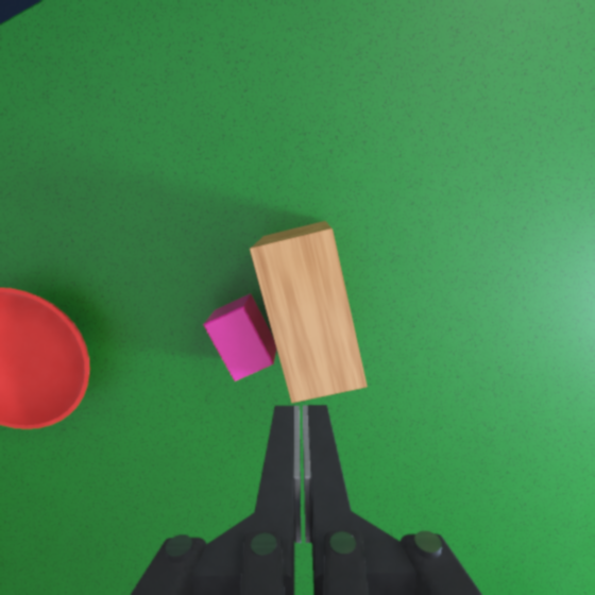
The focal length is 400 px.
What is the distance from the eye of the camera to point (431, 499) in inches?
13.71

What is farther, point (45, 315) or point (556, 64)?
point (45, 315)

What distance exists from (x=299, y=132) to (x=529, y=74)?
0.517 feet

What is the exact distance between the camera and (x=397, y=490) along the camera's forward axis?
1.137ft

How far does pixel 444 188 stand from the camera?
285mm

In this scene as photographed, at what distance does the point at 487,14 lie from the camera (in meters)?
0.258

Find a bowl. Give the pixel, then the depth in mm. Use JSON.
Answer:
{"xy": [38, 361], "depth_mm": 319}

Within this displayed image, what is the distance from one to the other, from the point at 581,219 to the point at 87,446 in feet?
1.411

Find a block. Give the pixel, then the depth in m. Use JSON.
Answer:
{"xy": [309, 311], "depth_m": 0.231}

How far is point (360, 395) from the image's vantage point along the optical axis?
0.325 meters

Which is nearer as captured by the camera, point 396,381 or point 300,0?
point 300,0

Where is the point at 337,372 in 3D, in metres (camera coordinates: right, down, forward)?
(0.024, 0.045, 0.240)

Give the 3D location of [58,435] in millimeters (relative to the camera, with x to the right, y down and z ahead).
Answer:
(-203, 117, 340)

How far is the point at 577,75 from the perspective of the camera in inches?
10.46

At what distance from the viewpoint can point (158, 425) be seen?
1.102 feet

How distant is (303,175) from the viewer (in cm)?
28.5

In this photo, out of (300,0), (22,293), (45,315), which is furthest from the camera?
(45,315)

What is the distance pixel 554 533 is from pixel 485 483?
0.084 metres

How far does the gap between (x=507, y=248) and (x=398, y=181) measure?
0.095m
